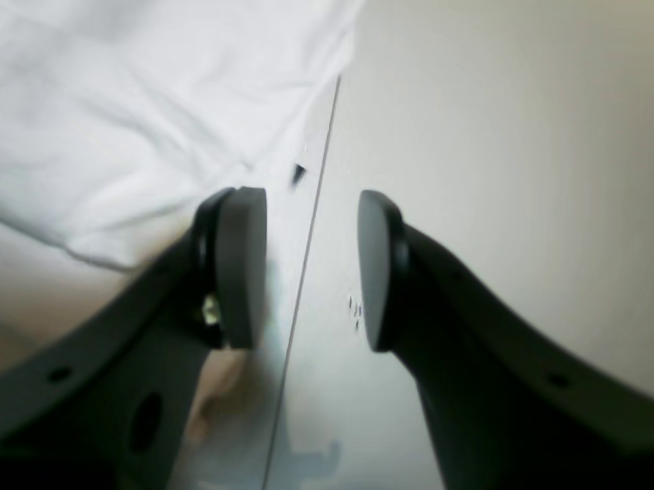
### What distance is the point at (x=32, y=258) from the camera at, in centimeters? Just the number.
13.6

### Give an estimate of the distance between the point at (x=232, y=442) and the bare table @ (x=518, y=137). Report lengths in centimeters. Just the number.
23.6

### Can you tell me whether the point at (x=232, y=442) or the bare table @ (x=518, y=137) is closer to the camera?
point at (x=232, y=442)

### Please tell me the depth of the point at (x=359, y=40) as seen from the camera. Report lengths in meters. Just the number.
0.192

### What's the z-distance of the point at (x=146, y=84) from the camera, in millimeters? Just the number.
145

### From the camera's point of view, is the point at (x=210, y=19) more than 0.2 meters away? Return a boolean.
false

